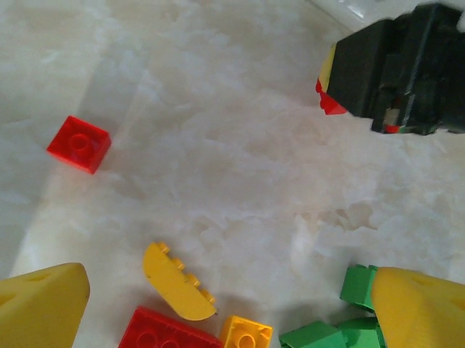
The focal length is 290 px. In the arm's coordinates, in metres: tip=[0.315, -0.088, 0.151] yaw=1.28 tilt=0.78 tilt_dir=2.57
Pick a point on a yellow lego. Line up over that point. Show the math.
Yellow lego: pixel (178, 288)
Spot straight below the gripper: (186, 270)
Offset right in the picture: about -0.006 m
Offset up in the picture: about -0.011 m
Picture right, in the arm's axes = (cos(yaw), sin(yaw)) = (cos(1.28), sin(1.28)) = (0.287, 0.958)
Picture up, in the arm's axes = (-sin(yaw), cos(yaw)) = (-0.958, 0.287)
Move = offset right * picture right + offset up * picture up = -0.006 * (0.287, 0.958) + (-0.011) * (-0.958, 0.287) = (0.009, -0.009) m
New position = tip + move = (0.315, -0.088) + (0.009, -0.009) = (0.324, -0.097) m
Length of the move = sqrt(0.009^2 + (-0.009)^2) = 0.013 m
Lined up before the move (within 0.02 m)? 0.013 < 0.02, so yes
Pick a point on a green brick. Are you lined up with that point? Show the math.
Green brick: pixel (356, 293)
Spot straight below the gripper: (186, 270)
Offset right in the picture: about 0.140 m
Offset up in the picture: about -0.020 m
Picture right, in the arm's axes = (cos(yaw), sin(yaw)) = (cos(1.28), sin(1.28)) = (0.287, 0.958)
Picture up, in the arm's axes = (-sin(yaw), cos(yaw)) = (-0.958, 0.287)
Move = offset right * picture right + offset up * picture up = 0.140 * (0.287, 0.958) + (-0.020) * (-0.958, 0.287) = (0.059, 0.128) m
New position = tip + move = (0.315, -0.088) + (0.059, 0.128) = (0.374, 0.040) m
Length of the move = sqrt(0.059^2 + 0.128^2) = 0.141 m
Lined up (within 0.02 m)? 0.141 >= 0.02, so no
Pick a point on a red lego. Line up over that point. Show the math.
Red lego: pixel (80, 144)
Spot straight below the gripper: (186, 270)
Offset right in the picture: about -0.081 m
Offset up in the picture: about 0.087 m
Picture right, in the arm's axes = (cos(yaw), sin(yaw)) = (cos(1.28), sin(1.28)) = (0.287, 0.958)
Picture up, in the arm's axes = (-sin(yaw), cos(yaw)) = (-0.958, 0.287)
Move = offset right * picture right + offset up * picture up = -0.081 * (0.287, 0.958) + 0.087 * (-0.958, 0.287) = (-0.107, -0.053) m
New position = tip + move = (0.315, -0.088) + (-0.107, -0.053) = (0.208, -0.141) m
Length of the move = sqrt((-0.107)^2 + (-0.053)^2) = 0.119 m
Lined up before the move (within 0.02 m)? 0.119 >= 0.02, so no
